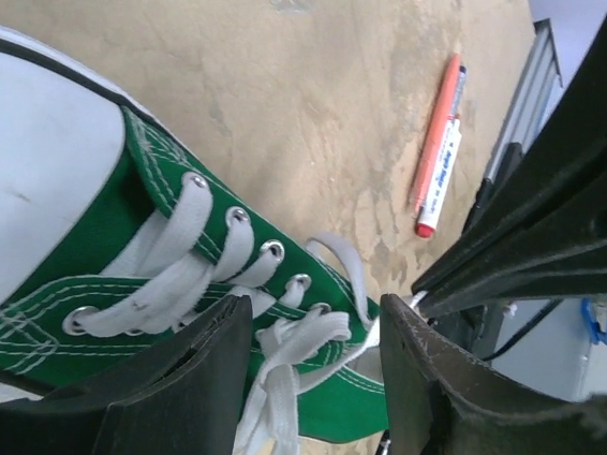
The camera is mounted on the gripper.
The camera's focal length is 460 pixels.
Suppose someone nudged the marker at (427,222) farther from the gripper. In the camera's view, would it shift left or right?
right

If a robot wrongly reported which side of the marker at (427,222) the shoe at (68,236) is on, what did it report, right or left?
right

